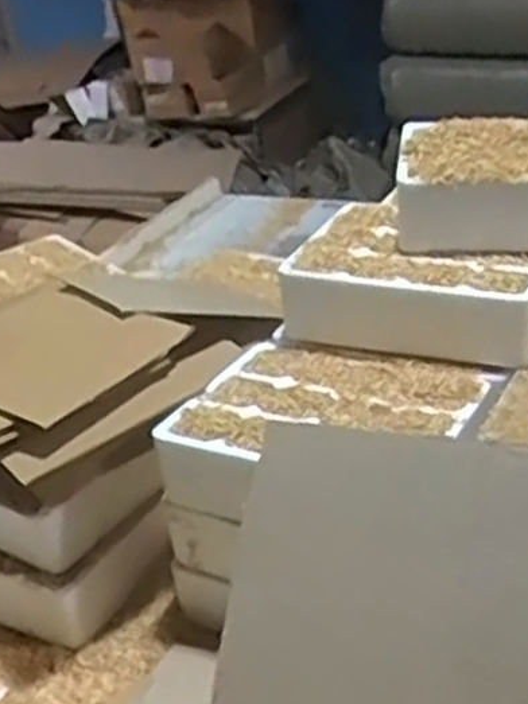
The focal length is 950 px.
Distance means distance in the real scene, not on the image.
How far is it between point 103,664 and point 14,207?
2116 mm

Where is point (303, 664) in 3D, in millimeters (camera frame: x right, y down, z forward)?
(21, 166, 498)

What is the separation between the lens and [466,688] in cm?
46.2

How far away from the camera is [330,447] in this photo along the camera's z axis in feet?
1.70

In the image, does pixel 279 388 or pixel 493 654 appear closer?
pixel 493 654

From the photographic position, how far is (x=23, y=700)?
84.7 centimetres

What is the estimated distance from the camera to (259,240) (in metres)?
1.97

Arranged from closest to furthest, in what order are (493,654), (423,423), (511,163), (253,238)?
(493,654) → (423,423) → (511,163) → (253,238)

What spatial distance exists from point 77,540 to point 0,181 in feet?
6.80

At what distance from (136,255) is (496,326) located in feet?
3.95

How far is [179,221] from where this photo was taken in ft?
6.62

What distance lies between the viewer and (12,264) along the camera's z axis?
1.34m

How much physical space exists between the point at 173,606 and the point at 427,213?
435 mm

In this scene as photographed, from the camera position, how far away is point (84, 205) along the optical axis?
2.75 meters

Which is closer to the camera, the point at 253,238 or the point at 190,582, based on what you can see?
the point at 190,582

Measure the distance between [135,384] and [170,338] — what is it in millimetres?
57

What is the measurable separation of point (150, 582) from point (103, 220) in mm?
1973

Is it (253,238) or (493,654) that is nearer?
(493,654)

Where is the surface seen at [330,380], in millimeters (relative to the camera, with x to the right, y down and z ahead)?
(60, 25, 851)

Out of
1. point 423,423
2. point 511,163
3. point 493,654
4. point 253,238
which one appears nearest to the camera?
point 493,654

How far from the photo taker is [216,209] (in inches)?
81.75

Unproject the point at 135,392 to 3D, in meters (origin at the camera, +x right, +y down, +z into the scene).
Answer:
(-0.114, 0.037, 0.863)

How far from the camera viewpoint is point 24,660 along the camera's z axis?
0.88 meters
